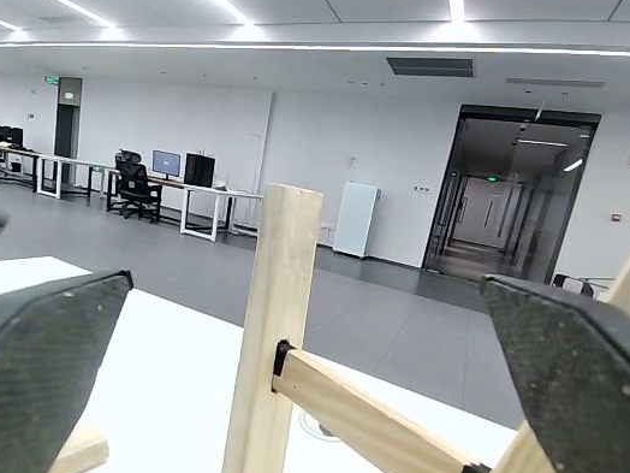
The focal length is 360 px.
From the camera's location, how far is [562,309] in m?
0.07

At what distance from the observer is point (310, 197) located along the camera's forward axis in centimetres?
22.4

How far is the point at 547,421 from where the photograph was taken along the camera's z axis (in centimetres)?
6.8

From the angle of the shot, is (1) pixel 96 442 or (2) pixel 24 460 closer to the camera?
(2) pixel 24 460

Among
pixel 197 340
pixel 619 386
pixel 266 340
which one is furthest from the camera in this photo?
pixel 197 340

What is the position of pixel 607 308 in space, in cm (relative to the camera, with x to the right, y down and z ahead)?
(5.1, 1.3, 6.4)

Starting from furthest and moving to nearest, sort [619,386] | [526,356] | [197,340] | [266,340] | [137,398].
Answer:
[197,340]
[137,398]
[266,340]
[526,356]
[619,386]

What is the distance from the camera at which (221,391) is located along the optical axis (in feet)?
1.27

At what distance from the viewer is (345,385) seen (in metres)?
0.18

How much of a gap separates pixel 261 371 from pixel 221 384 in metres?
0.22

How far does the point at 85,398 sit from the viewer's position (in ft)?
0.24

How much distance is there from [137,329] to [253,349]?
362 millimetres

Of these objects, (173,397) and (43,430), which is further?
(173,397)

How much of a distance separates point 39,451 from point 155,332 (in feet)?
1.57

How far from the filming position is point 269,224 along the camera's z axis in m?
0.21

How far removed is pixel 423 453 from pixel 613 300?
0.10 m

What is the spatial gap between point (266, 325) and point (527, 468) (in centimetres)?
13.7

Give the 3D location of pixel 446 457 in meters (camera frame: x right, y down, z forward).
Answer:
(0.055, 0.093, 0.148)

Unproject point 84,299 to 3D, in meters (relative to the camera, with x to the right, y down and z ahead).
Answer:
(-0.047, 0.013, 0.073)

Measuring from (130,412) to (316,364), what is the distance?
230 millimetres

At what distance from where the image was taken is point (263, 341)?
0.21 meters

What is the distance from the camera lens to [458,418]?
1.394 feet

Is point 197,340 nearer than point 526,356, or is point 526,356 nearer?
point 526,356
